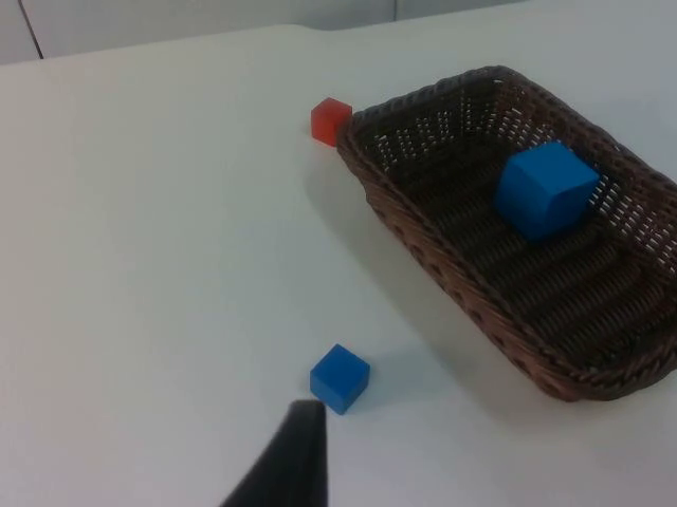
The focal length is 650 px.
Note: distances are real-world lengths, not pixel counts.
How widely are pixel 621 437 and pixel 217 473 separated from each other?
0.847ft

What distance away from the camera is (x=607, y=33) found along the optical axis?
73.6 centimetres

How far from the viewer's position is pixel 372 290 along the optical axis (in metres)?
0.49

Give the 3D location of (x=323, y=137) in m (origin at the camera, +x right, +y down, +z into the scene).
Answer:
(-0.018, -0.118, 0.599)

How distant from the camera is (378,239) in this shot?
0.53 m

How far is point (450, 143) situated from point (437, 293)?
0.506 ft

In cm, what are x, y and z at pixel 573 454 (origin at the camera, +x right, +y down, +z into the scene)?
(14.6, 12.0, 41.4)

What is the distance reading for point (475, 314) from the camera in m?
0.46

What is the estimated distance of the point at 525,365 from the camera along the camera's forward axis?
436 mm

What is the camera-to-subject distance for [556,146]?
507 mm

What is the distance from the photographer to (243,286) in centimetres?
49.3

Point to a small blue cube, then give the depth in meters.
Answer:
(339,376), 0.420 meters

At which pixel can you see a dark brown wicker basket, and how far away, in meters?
[423,252], 0.461 meters

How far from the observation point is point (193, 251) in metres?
0.52

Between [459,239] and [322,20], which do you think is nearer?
[459,239]

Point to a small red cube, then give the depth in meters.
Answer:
[330, 118], 0.583 meters

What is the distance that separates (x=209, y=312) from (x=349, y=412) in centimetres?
12.9

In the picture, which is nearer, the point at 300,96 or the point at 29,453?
the point at 29,453

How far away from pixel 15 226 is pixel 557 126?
17.59 inches
